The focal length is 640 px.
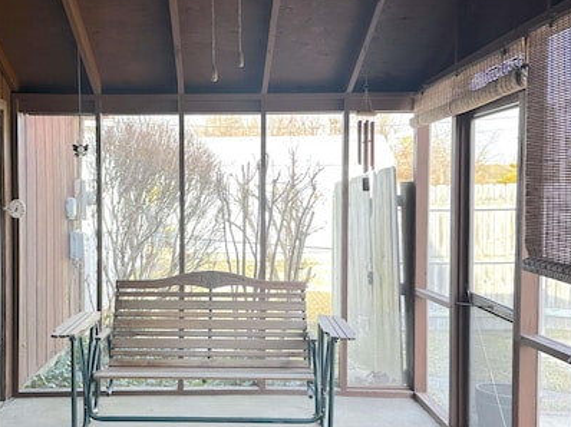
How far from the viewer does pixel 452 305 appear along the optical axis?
155 inches

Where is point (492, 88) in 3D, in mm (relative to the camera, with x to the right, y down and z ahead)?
(972, -591, 3169)

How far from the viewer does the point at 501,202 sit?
3.45 metres

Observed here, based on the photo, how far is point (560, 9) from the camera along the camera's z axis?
2.68 metres

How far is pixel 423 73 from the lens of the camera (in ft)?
15.0

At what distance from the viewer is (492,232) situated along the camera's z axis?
11.6ft

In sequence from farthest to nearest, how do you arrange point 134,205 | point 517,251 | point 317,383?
point 134,205 > point 317,383 > point 517,251

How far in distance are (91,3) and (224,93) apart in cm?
111

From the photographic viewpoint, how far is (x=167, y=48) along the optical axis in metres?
4.23

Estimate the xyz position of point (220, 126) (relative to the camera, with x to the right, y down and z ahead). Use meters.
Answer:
(-0.47, -0.62, 4.60)

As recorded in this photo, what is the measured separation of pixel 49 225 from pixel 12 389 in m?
1.21

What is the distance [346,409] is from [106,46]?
290 centimetres

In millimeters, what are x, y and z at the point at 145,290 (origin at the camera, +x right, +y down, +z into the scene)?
(-909, 499, 4088)

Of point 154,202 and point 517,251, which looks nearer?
point 517,251

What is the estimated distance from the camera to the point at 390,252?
4.54 m

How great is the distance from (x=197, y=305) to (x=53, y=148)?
1740 mm

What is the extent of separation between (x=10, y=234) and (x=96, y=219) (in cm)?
60

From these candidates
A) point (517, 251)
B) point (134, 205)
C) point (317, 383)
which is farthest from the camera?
point (134, 205)

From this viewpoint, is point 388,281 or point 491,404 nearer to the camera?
point 491,404

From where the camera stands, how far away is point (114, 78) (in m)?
4.42

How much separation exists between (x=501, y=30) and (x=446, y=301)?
63.3 inches

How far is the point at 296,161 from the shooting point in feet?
15.2

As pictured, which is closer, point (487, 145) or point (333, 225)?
point (487, 145)
